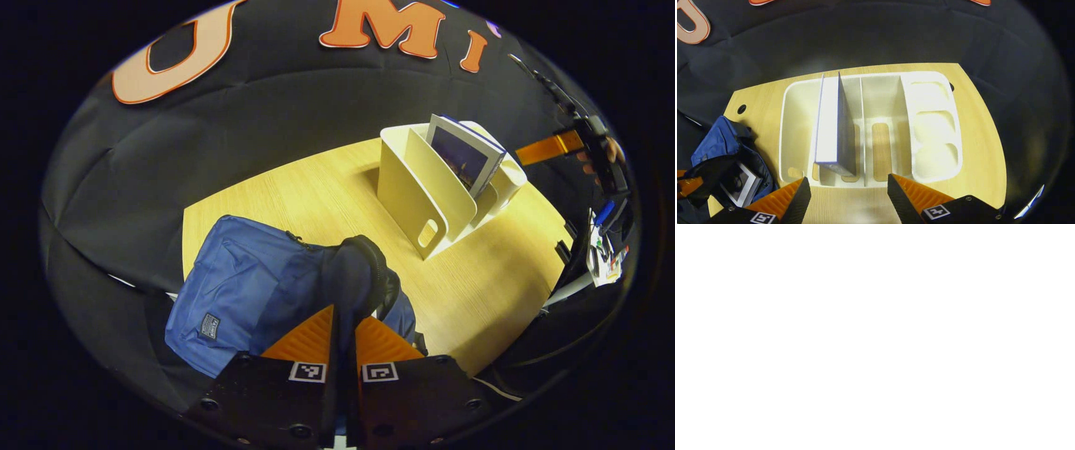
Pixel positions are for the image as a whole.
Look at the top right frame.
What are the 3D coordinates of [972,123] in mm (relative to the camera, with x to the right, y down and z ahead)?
(327, 40, 431)

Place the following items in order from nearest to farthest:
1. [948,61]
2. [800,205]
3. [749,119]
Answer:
[800,205] < [749,119] < [948,61]

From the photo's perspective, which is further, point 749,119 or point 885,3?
point 749,119

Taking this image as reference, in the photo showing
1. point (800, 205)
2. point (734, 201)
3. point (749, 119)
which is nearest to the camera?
point (800, 205)

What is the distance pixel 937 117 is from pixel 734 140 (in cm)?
53.2

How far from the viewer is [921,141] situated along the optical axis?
0.824 ft

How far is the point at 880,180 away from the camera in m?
0.332

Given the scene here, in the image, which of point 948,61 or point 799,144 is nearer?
point 799,144

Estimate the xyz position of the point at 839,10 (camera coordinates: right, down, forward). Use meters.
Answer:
(-0.070, -0.281, 0.282)

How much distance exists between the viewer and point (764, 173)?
30.9 centimetres

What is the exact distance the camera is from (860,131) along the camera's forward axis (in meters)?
0.403

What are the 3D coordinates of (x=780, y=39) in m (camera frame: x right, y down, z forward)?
(-0.260, -0.247, 0.330)

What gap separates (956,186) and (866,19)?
54.5 centimetres

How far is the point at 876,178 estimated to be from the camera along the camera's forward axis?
335 mm

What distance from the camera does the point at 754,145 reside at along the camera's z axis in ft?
1.230

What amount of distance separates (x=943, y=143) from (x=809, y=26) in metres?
0.436

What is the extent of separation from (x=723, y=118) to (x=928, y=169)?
1.944 ft

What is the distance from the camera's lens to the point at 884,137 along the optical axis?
0.398m

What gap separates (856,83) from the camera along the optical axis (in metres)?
0.303

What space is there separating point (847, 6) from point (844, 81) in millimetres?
216

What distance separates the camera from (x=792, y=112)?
30.9 centimetres

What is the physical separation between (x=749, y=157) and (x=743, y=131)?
0.113 metres

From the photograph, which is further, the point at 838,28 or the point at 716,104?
the point at 716,104
